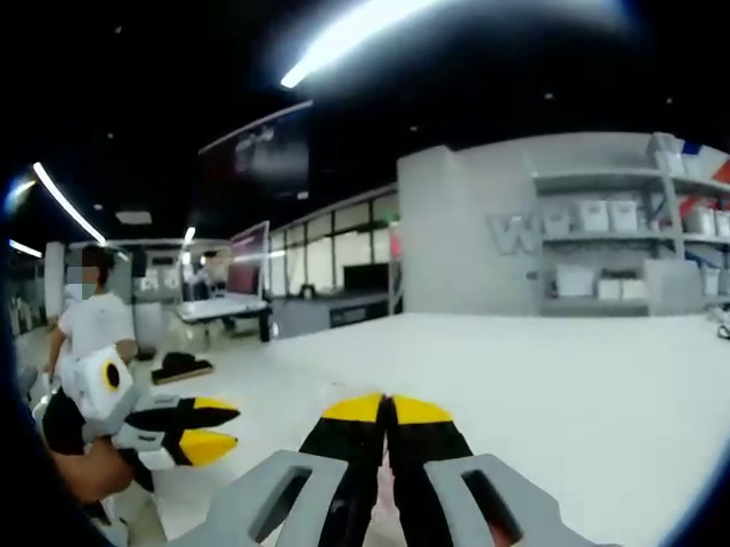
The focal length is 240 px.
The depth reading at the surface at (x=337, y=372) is 490 mm.
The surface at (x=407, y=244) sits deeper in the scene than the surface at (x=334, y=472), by 2933 mm.
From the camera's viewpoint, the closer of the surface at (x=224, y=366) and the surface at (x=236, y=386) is the surface at (x=236, y=386).
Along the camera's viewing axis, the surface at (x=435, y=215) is 2779 mm out.
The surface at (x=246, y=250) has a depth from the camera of 720 mm.
